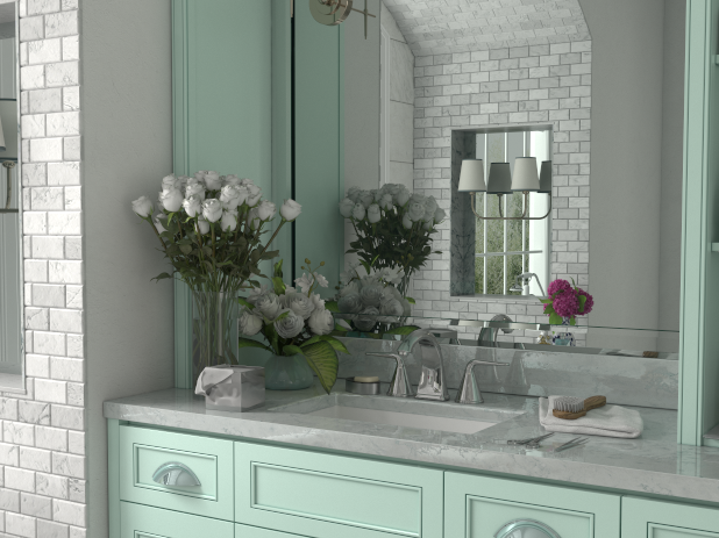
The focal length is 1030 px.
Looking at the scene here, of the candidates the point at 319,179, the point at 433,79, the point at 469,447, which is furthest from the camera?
the point at 319,179

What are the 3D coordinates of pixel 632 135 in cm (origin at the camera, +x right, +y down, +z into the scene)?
(73, -36, 278)

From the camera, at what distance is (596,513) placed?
2127 millimetres

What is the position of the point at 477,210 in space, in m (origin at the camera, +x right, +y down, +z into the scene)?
(0.35, -0.17, 3.03)

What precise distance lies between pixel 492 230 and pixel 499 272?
0.41 ft

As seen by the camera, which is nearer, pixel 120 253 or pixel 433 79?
pixel 120 253

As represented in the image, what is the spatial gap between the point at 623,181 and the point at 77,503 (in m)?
1.73

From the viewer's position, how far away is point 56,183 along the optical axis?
282 centimetres

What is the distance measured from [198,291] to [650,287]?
1.25 metres

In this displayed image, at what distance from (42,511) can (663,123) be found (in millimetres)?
2017

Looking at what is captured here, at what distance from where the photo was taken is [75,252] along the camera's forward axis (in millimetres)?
2790

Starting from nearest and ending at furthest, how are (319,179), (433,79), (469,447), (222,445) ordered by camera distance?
(469,447), (222,445), (433,79), (319,179)

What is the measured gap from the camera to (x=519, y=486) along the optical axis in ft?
7.26

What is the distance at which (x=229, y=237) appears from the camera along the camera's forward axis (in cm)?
282

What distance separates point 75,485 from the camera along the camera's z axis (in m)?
2.82

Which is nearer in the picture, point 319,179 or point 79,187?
point 79,187

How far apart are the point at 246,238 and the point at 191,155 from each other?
14.0 inches

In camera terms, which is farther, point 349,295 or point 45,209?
point 349,295

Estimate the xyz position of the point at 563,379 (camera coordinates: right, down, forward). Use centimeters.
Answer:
(57, 31, 290)

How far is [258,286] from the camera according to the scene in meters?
2.89

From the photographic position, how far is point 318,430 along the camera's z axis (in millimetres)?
2478

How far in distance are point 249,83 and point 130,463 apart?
4.11 feet

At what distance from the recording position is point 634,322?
110 inches
